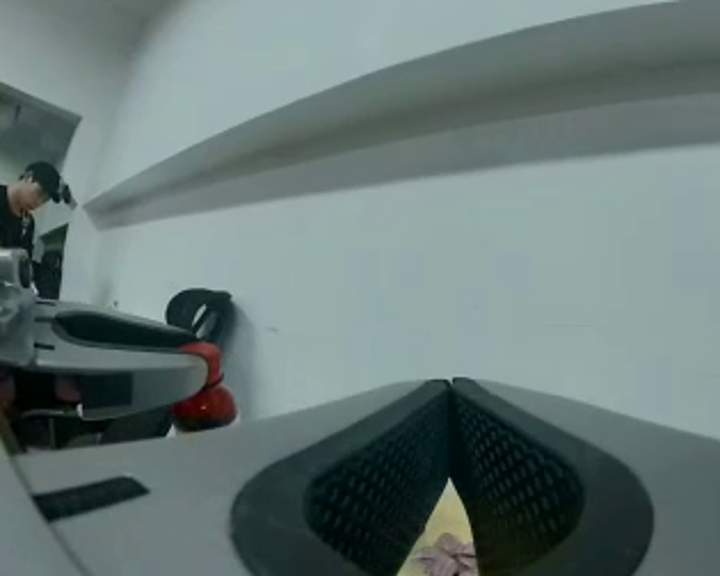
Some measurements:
the spot at x=693, y=218 z-depth: 35.2 centimetres
distance from camera to the spot at x=277, y=389: 89.7 centimetres
the spot at x=597, y=360 depth from viewpoint: 44.7 centimetres
point-to-point distance the spot at x=684, y=147–the spot at x=467, y=346: 49.9 centimetres
nearer item, the spot at x=156, y=110 vs the spot at x=467, y=346: the spot at x=467, y=346
the spot at x=684, y=147 camera depth: 35.2 centimetres
the spot at x=453, y=300 observed depth: 60.6 centimetres
d(the spot at x=693, y=218, the spot at x=156, y=110): 189.3 centimetres
